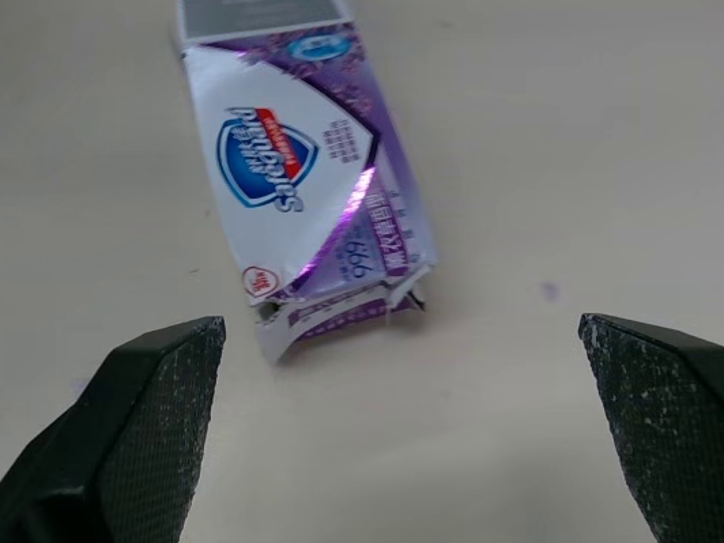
range to point (653,419) - 0.080m.
point (230,125) depth from viewpoint - 0.161m.
point (177,530) / point (150,339) distance - 0.029m.
direct distance point (376,317)–point (230,125) - 0.074m.
point (177,530) distance from viewpoint - 0.076m.
